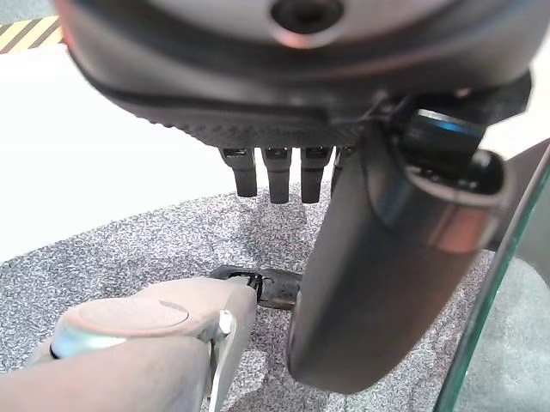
1. How do the spot at pixel 156,39 and the spot at pixel 175,356 compare, which is closer to the camera?
The spot at pixel 156,39.
2. How far from the camera would you say the spot at pixel 165,233 is in centimetres?
45.1 centimeters.
3. What's the distance from my viewpoint to the spot at pixel 361,40 in centimetres?
4.5 centimeters.
4. Tell me which of the spot at pixel 445,341 and the spot at pixel 349,301 sits nearer to the lens.
The spot at pixel 349,301.
5. Depth of the spot at pixel 464,127 from the viewer in centimetres?
5.3 centimeters.
6. Can you estimate how far the spot at pixel 165,233 is from the spot at pixel 349,301 in centimetres?
44.4 centimeters.
